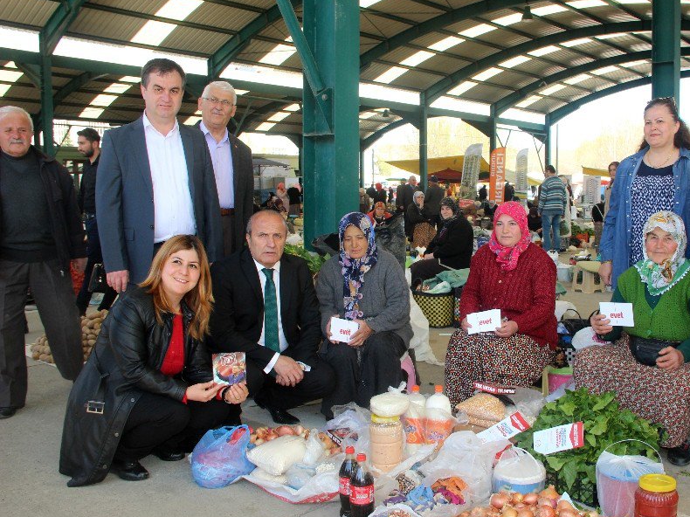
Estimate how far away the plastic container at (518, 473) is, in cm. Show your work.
Endpoints: (492, 472), (546, 472)
Physical size ≈ 22.5 cm
Size in pixels = 546 - 492 = 54 px
Focal length ≈ 650 px
Distance from the camera = focal length · physical size / size in pixels = 650 · 22.5 / 54 = 270.8 cm
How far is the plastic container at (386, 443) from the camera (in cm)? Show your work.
Endpoints: (386, 417), (386, 472)
Physical size ≈ 25.8 cm
Size in pixels = 472 - 417 = 55 px
Distance from the camera = focal length · physical size / size in pixels = 650 · 25.8 / 55 = 304.9 cm
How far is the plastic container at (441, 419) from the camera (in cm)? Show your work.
Endpoints: (438, 384), (438, 447)
Physical size ≈ 30.8 cm
Size in pixels = 447 - 384 = 63 px
Distance from the camera = focal length · physical size / size in pixels = 650 · 30.8 / 63 = 317.8 cm
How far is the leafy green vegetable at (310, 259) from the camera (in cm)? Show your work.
Endpoints: (286, 244), (320, 267)
Physical size ≈ 31.5 cm
Size in pixels = √((320 - 286)² + (267 - 244)²) = 41 px
Distance from the camera = focal length · physical size / size in pixels = 650 · 31.5 / 41 = 499.4 cm
